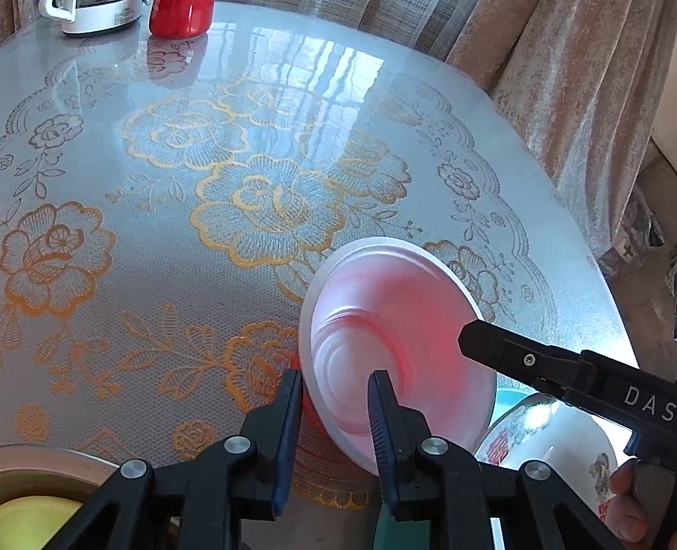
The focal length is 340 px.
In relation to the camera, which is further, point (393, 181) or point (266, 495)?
point (393, 181)

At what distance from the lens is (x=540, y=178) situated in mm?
490

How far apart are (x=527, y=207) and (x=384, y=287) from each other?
13.04 inches

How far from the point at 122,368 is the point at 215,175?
6.13 inches

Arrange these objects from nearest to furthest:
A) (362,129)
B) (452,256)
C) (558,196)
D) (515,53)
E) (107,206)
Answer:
(107,206)
(452,256)
(362,129)
(558,196)
(515,53)

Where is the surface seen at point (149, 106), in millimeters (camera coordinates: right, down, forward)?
(-176, -161, 259)

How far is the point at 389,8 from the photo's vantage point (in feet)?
2.442

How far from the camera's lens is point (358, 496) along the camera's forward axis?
0.516ft

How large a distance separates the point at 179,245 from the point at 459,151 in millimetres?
361

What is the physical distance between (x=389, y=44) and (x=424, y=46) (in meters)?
0.353

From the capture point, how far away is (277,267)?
21.7 cm

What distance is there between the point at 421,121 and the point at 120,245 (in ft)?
1.264

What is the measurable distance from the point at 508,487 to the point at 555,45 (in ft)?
3.134

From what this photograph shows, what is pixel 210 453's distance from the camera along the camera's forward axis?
7.1cm

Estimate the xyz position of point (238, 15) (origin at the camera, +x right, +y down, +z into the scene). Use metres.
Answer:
(-0.169, -0.452, 0.451)

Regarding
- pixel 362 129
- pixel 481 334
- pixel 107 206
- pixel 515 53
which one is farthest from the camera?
pixel 515 53

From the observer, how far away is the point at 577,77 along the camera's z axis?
633 millimetres

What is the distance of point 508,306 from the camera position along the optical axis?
0.920 feet

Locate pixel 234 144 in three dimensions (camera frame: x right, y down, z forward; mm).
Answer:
(-87, -111, 266)

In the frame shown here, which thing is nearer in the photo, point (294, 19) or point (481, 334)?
point (481, 334)

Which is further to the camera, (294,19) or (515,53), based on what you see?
(515,53)

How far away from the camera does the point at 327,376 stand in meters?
0.175

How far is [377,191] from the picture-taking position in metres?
0.296
